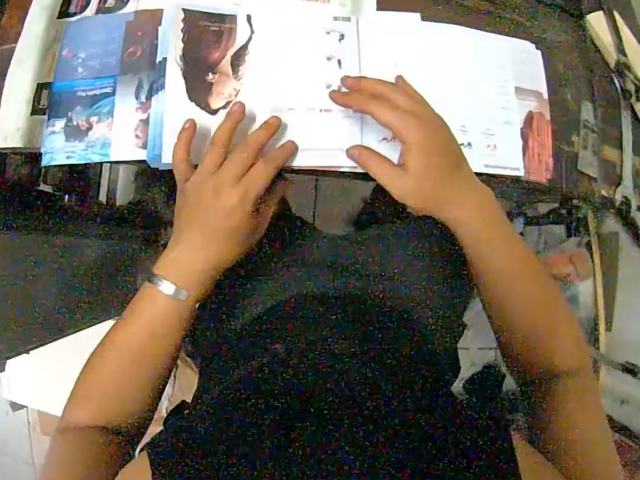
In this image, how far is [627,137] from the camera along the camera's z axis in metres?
0.452

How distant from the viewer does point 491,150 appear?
435 millimetres

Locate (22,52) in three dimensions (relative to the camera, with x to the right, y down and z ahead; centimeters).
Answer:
(-38.3, -25.2, 38.7)

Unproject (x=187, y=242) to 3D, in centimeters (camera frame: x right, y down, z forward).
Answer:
(-12.6, 0.2, 37.5)

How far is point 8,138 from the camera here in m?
0.393

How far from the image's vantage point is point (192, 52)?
1.260ft

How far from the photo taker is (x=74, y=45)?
39.8 centimetres

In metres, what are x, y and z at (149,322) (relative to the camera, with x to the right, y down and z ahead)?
(-0.155, 0.077, 0.346)

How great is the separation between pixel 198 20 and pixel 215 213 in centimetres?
21.7

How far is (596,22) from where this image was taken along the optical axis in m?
0.440

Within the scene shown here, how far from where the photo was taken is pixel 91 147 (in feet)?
1.308

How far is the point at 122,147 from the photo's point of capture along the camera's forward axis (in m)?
0.400

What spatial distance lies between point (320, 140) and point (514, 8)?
1.099 ft

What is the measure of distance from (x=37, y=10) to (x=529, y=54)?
657 millimetres

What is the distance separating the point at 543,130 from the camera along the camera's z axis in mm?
445

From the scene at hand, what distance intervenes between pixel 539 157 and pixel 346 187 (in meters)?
0.253
